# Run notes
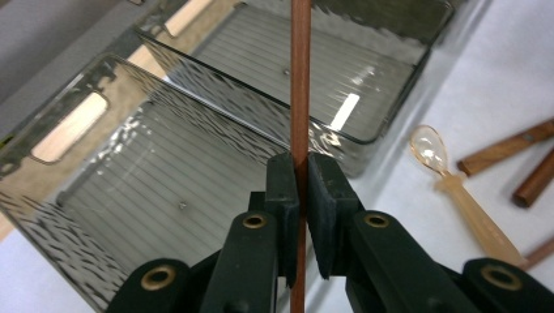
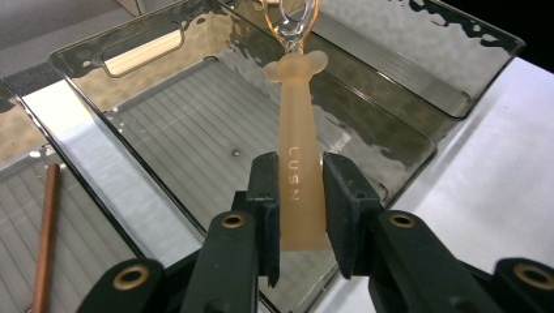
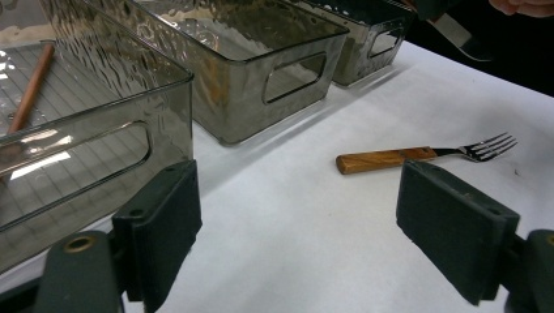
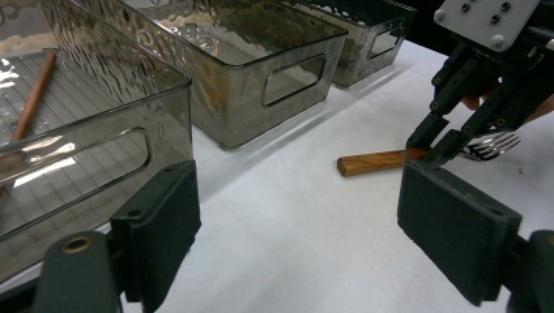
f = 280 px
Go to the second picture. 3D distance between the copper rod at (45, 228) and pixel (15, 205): 0.042 meters
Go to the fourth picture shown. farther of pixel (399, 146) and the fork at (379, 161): pixel (399, 146)
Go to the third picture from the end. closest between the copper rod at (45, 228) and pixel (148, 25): the copper rod at (45, 228)
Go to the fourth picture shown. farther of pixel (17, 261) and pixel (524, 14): pixel (524, 14)
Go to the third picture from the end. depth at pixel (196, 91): 0.308 meters
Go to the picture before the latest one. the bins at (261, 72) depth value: 0.207 meters
